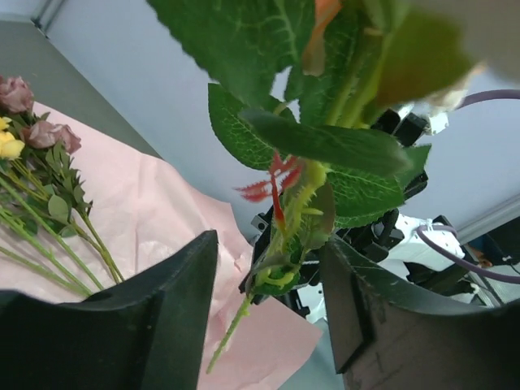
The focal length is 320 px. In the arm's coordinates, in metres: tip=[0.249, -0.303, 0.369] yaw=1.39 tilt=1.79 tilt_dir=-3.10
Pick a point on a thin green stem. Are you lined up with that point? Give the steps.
Thin green stem: pixel (4, 184)
Going straight down, the gripper lands at: (266, 236)
Offset right in the picture ≈ -0.162 m
Offset up in the picture ≈ 0.220 m
Picture right, in the arm's axes = (cos(yaw), sin(yaw)) = (cos(1.39), sin(1.39)) = (0.180, 0.984)
Picture up, in the arm's axes = (-sin(yaw), cos(yaw)) = (-0.984, 0.180)
Move = offset right × picture right + offset up × picture up = -0.162 × (0.180, 0.984) + 0.220 × (-0.984, 0.180) = (-0.246, -0.120) m
Goal = tip + move = (0.249, -0.303) + (-0.246, -0.120) = (0.003, -0.423) m
Length of the move = √((-0.246)² + (-0.120)²) = 0.274 m
Lined up (within 0.02 m)? 0.274 ≥ 0.02, so no
